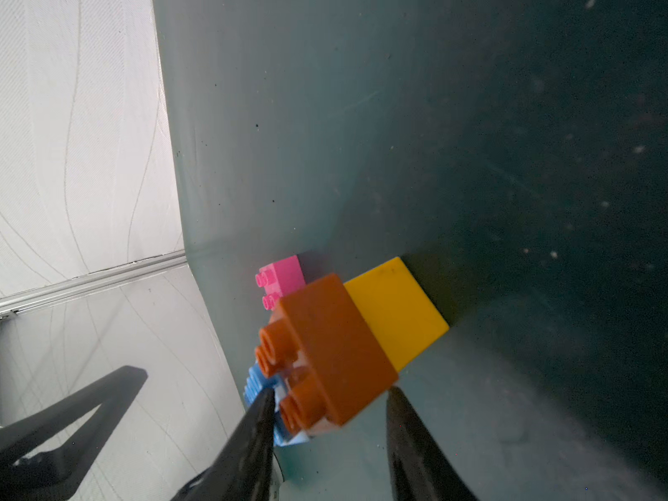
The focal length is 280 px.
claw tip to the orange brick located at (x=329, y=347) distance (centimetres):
2.6
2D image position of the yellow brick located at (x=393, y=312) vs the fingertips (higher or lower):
higher
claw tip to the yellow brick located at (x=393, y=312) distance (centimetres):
3.8
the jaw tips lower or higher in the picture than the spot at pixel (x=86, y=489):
higher
